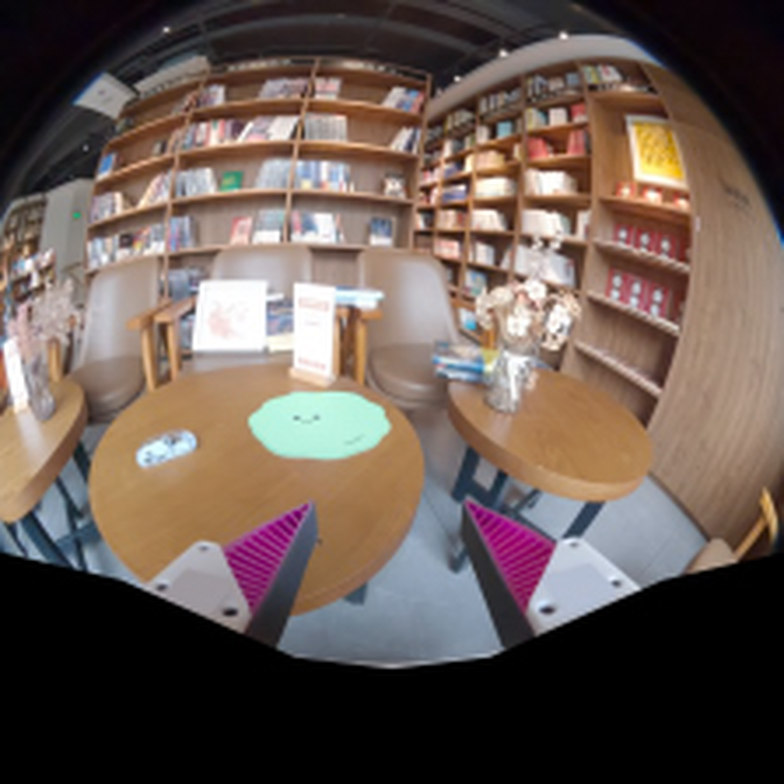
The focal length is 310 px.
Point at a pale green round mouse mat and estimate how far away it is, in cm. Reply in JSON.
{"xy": [320, 425], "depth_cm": 52.5}
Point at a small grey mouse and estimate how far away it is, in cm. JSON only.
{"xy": [166, 449], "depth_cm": 37.3}
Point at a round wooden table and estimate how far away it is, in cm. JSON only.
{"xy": [211, 502], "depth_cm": 33.0}
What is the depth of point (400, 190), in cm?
191.5
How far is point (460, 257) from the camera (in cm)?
337.4
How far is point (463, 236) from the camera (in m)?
3.400
